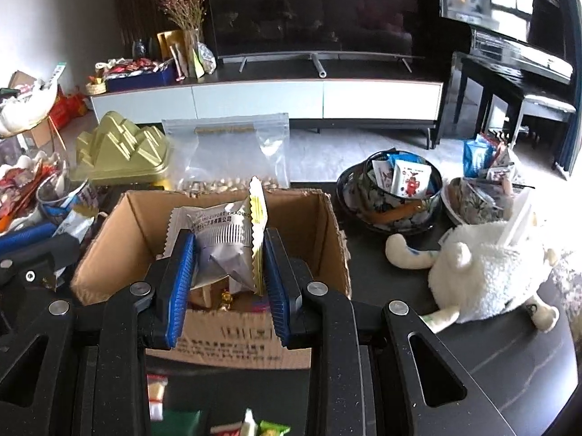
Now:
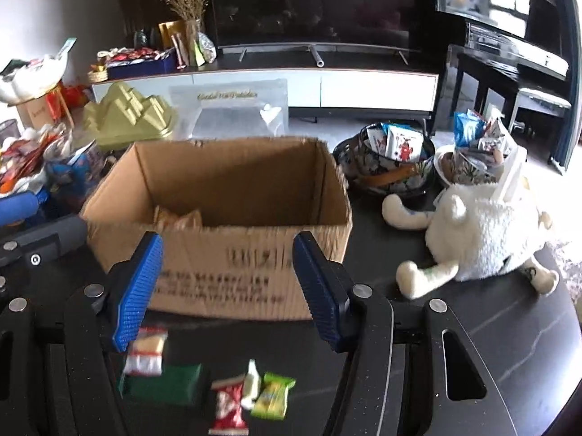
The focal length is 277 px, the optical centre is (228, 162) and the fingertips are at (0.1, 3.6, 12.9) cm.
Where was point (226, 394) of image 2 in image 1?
out of view
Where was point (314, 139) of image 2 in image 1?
[316, 189]
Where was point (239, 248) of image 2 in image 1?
[233, 327]
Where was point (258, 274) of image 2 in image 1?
[254, 343]
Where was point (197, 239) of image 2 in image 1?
[191, 319]
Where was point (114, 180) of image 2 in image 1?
[106, 237]
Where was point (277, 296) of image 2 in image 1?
[273, 356]
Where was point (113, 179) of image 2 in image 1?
[106, 236]
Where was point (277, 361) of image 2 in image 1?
[272, 410]
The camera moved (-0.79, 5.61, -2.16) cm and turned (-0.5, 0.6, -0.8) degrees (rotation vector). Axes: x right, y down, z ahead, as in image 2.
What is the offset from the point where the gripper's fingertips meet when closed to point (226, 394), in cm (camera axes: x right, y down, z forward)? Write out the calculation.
Same point in image 1: out of view, so can't triangulate
Depth by eye ≈ 19.0 cm
Right of the camera ≈ -0.2 cm
Down from the camera ≈ 21.7 cm
From the fingertips = (right, down, depth) - fingertips = (-0.2, 21.7, 19.0) - (0.1, 3.6, 12.9) = (-0.3, 18.1, 6.1) cm
If I closed now, would that point be between the fingertips? no
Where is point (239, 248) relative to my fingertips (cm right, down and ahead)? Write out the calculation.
Same point in image 1: (233, 327)
Lens distortion: too large to triangulate
Depth by eye ≈ 20.1 cm
Right of the camera ≈ 0.8 cm
Down from the camera ≈ 6.5 cm
From the fingertips = (right, down, depth) - fingertips = (0.8, 6.5, 20.1) - (0.1, 3.6, 12.9) = (0.7, 2.9, 7.2) cm
If I closed now, would that point be between the fingertips? no
